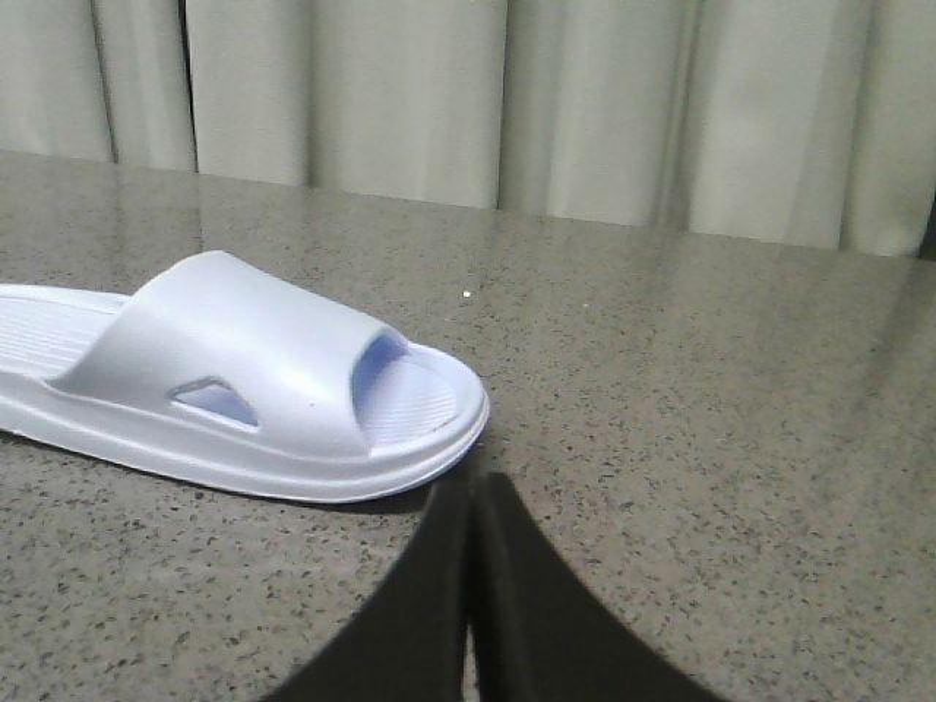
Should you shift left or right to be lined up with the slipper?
Left!
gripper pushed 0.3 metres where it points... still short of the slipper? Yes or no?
no
